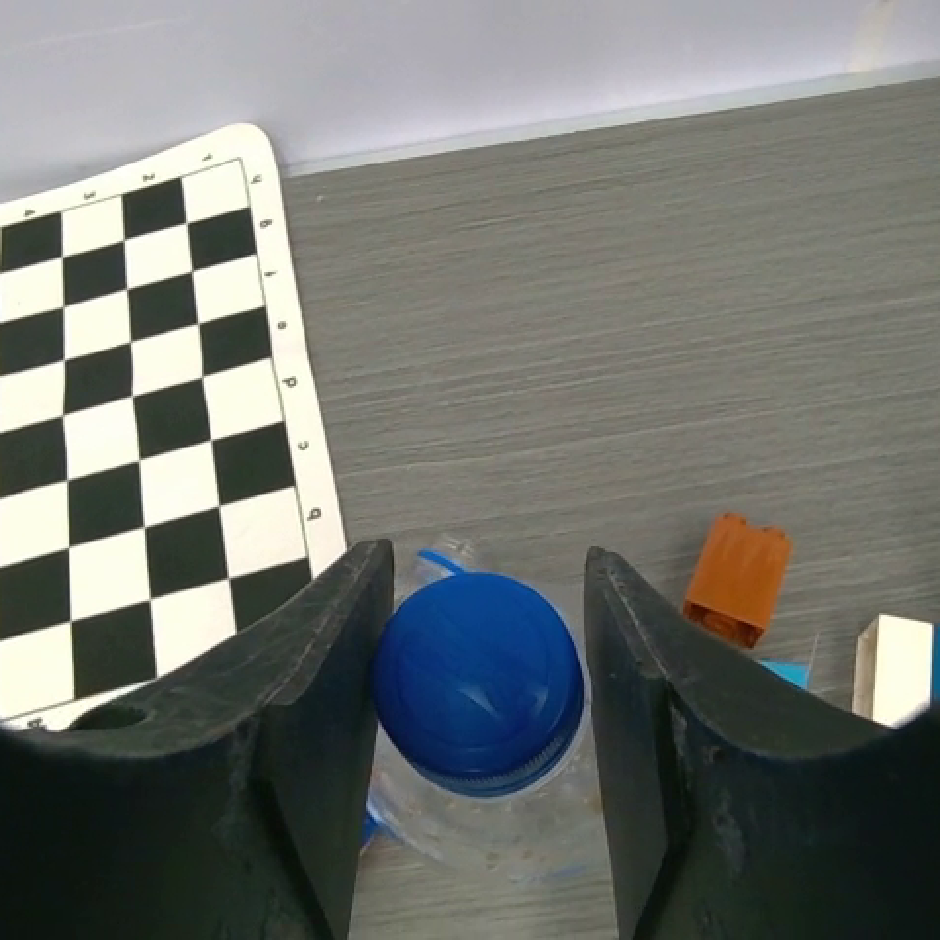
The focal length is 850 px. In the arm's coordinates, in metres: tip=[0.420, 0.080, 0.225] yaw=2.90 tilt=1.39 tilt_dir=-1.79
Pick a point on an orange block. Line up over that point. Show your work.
Orange block: at (739, 580)
Spot straight below the gripper: (559, 773)
Gap right in the image ≈ 0.073 m
Gap up in the image ≈ 0.064 m
Image right, in the arm's axes = (cos(yaw), sin(yaw)) = (cos(2.90), sin(2.90)) = (-0.971, 0.239)
Image up, in the arm's axes = (-sin(yaw), cos(yaw)) = (-0.239, -0.971)
Move = gap right × image right + gap up × image up = 0.073 × (-0.971, 0.239) + 0.064 × (-0.239, -0.971) = (-0.086, -0.045) m
New position = tip + move = (0.420, 0.080) + (-0.086, -0.045) = (0.334, 0.035) m
Distance to move = √((-0.086)² + (-0.045)²) = 0.097 m
Lined up to begin with (within 0.02 m)? 0.097 ≥ 0.02, so no
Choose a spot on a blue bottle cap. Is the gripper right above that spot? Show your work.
Blue bottle cap: at (476, 676)
Spot straight below the gripper: (559, 773)
Gap right in the image ≈ 0.002 m
Gap up in the image ≈ -0.025 m (measured in the arm's xy plane; from this camera angle, the point appears above the landing spot)
Image right, in the arm's axes = (cos(yaw), sin(yaw)) = (cos(2.90), sin(2.90)) = (-0.971, 0.239)
Image up, in the arm's axes = (-sin(yaw), cos(yaw)) = (-0.239, -0.971)
Move = gap right × image right + gap up × image up = 0.002 × (-0.971, 0.239) + (-0.025) × (-0.239, -0.971) = (0.004, 0.025) m
New position = tip + move = (0.420, 0.080) + (0.004, 0.025) = (0.424, 0.105) m
Distance to move = √(0.004² + 0.025²) = 0.025 m
Lined up (within 0.02 m)? 0.025 ≥ 0.02, so no
